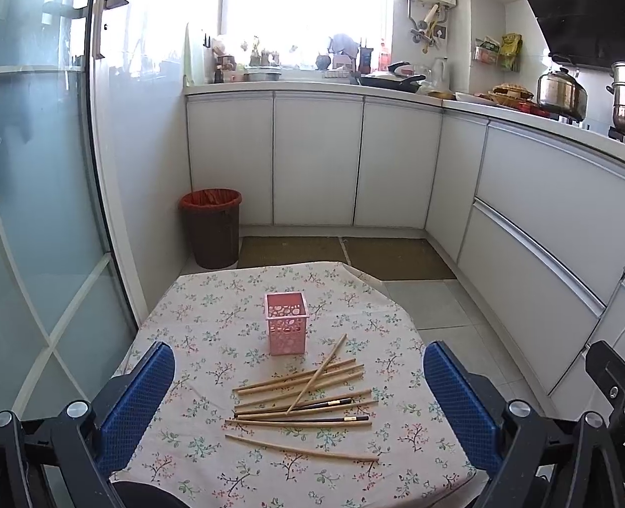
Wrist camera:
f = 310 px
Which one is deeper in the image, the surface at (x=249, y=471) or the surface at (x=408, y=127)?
The surface at (x=408, y=127)
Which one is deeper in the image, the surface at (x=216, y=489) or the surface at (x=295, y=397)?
The surface at (x=295, y=397)
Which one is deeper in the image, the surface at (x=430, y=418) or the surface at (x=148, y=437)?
The surface at (x=430, y=418)
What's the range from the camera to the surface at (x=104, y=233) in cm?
49.4 cm
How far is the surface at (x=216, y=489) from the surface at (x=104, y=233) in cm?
48.9 cm
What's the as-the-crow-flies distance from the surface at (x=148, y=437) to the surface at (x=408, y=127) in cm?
147.9 cm
